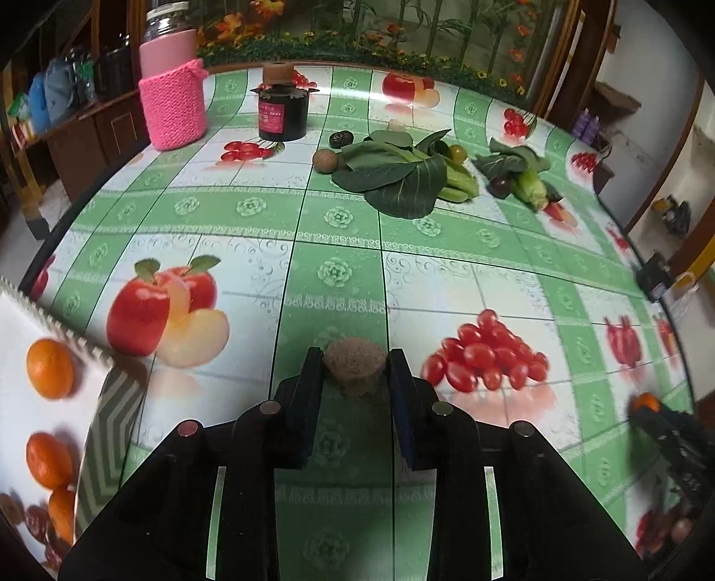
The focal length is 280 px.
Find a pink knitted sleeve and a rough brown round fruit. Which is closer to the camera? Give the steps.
Pink knitted sleeve: pixel (172, 93), depth ~ 18.7 cm
Rough brown round fruit: pixel (354, 363), depth ~ 11.3 cm
Comparison: 11.3 < 18.7
Closer: rough brown round fruit
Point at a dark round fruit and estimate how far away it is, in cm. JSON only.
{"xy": [499, 186], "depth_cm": 25.5}
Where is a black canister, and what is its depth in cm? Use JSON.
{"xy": [283, 111], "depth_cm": 23.9}
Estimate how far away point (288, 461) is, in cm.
6.7
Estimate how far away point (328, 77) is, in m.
0.324
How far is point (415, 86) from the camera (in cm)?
32.8
